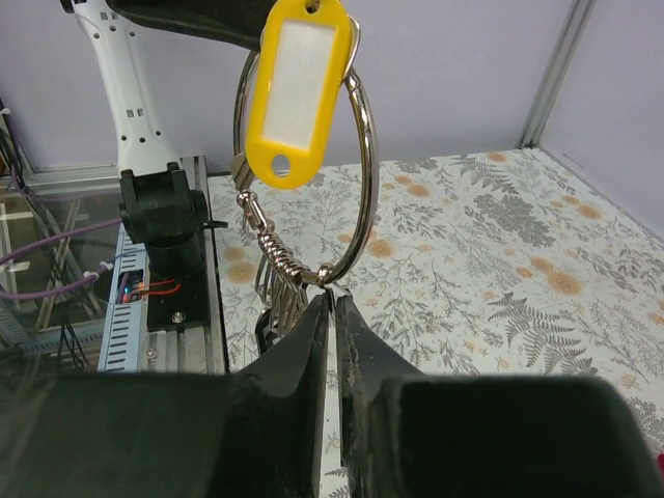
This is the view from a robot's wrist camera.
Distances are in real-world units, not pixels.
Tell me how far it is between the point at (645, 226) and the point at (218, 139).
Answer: 30.6 inches
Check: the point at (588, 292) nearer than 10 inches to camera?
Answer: no
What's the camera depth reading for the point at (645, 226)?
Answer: 27.4 inches
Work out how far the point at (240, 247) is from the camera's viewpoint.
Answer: 23.0 inches
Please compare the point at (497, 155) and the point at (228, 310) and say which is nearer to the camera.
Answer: the point at (228, 310)
